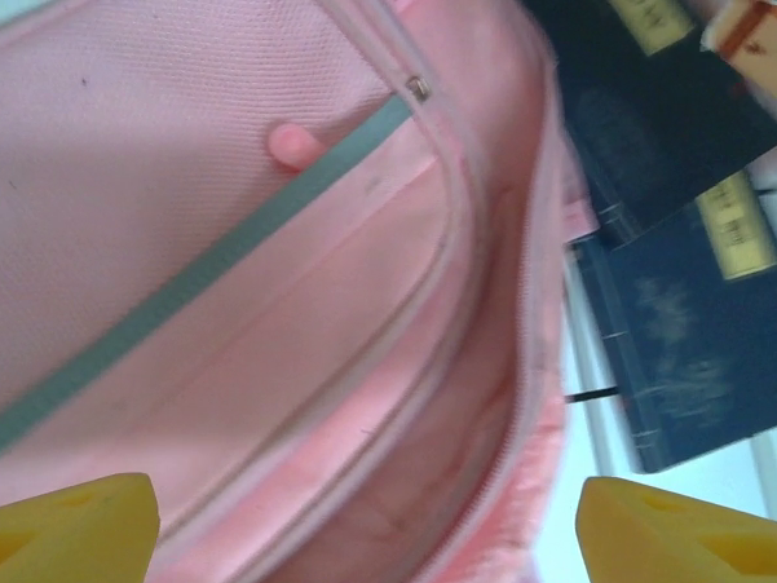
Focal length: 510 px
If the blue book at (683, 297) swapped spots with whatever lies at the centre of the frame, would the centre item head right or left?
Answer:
Right.
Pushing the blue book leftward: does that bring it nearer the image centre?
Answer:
Yes.
